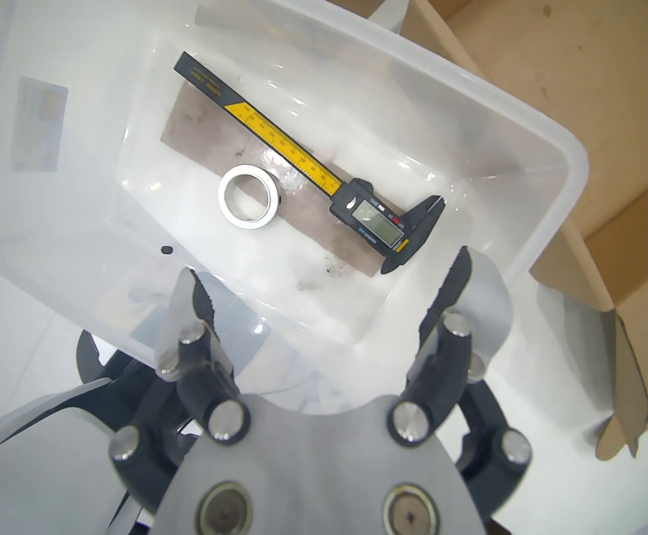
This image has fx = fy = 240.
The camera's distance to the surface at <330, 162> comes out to 19.1 centimeters.
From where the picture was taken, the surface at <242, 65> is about 17.9 centimeters away.
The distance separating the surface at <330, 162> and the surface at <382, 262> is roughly 9.2 centimeters.
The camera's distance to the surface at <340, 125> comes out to 18.4 centimeters.
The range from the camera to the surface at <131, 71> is 18.4 centimeters.
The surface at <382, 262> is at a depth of 20.5 centimeters.
